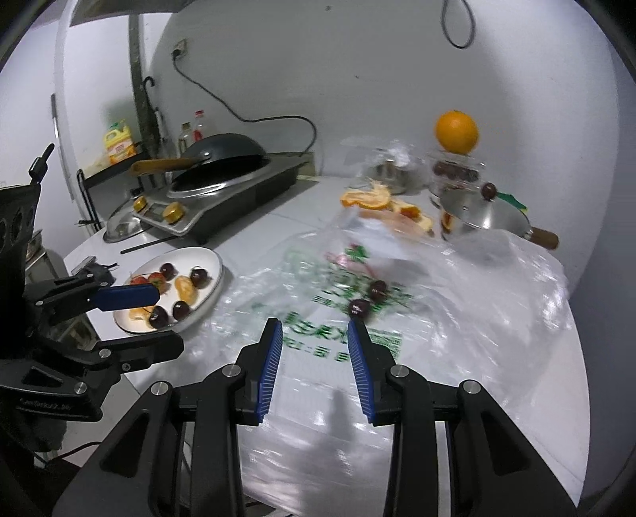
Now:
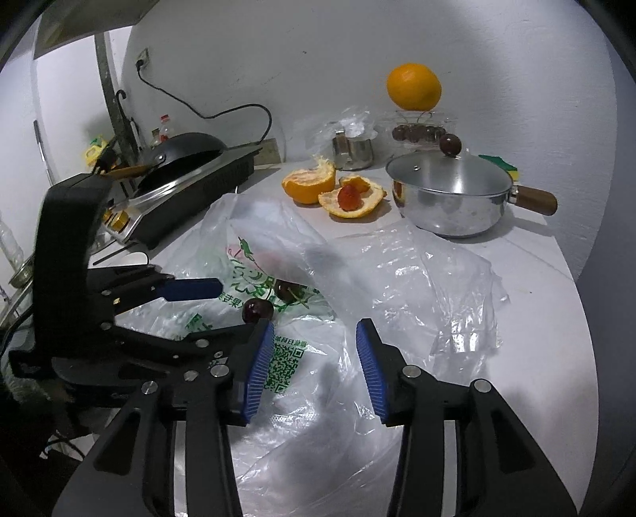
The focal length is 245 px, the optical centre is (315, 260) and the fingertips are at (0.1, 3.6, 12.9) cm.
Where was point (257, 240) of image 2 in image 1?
[373, 249]
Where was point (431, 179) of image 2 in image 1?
[470, 215]
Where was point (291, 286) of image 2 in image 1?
[385, 290]
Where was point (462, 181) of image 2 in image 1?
[491, 219]
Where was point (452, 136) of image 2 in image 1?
[491, 185]
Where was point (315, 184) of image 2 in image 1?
[376, 206]
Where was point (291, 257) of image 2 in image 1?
[399, 268]
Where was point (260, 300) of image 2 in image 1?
[362, 301]
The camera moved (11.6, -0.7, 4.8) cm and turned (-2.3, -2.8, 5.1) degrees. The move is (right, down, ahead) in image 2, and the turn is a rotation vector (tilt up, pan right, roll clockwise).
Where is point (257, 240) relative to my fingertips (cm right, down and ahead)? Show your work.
Match in image 1: (373, 249)
Lens distortion: small
With the camera's turn undone = (373, 249) rotated by (2.3, 2.8, -5.1) degrees = (384, 233)
Disparity in x = 384 - 257 = 127 px
Pixels from centre = 384 - 315 = 69 px
Depth = (focal length · move right - pixels from centre · move ahead) / disparity = (245 · 11.6 - 69 · 4.8) / 127 = (2842 - 331.2) / 127 = 2510.8 / 127 = 19.8 cm
Right of the camera = (x - centre x) · depth / focal length = (257 - 315) · 19.8 / 245 = -4.7 cm
Down from the camera = (y - centre y) · depth / focal length = (240 - 260) · 19.8 / 245 = -1.6 cm
Offset = (right, down, depth) - fingertips = (-4.7, -1.6, 19.8) - (0.1, 3.6, 12.9) = (-4.8, -5.2, 6.9) cm
Would the fingertips close on that exact spot? no
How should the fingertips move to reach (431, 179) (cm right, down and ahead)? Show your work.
Match in image 1: (470, 215)
Lens distortion: too large to triangulate
Depth by eye ≈ 25.0 cm
Right of the camera ≈ 13.5 cm
Down from the camera ≈ -9.4 cm
Offset = (right, down, depth) - fingertips = (13.5, -9.4, 25.0) - (0.1, 3.6, 12.9) = (13.4, -13.0, 12.1) cm
Would the fingertips close on that exact spot? no
